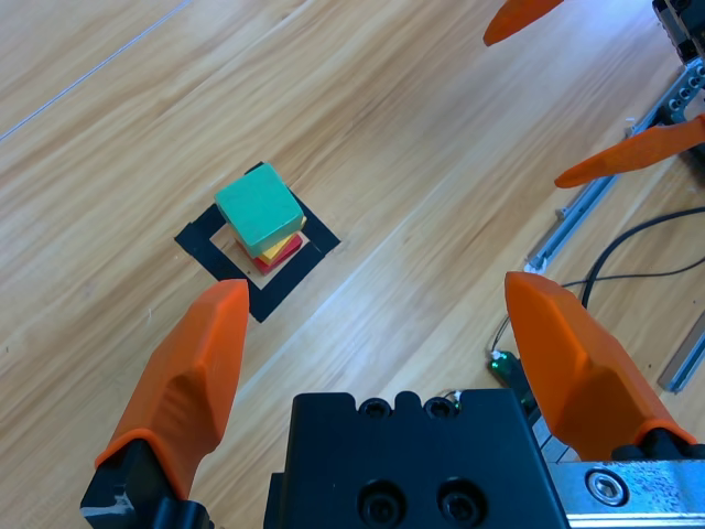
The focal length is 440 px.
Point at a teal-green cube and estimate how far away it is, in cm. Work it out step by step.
Location: (258, 204)
Opposite edges: (240, 178), (280, 240)
Span in pixels = sqrt((280 - 240)**2 + (240 - 178)**2) = 74 px
True span ~ 4.9 cm
Depth = focal length * true span / span in pixels = 440 * 4.9 / 74 = 29.1 cm
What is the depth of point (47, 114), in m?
0.36
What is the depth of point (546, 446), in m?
0.38
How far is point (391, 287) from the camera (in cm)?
40.0
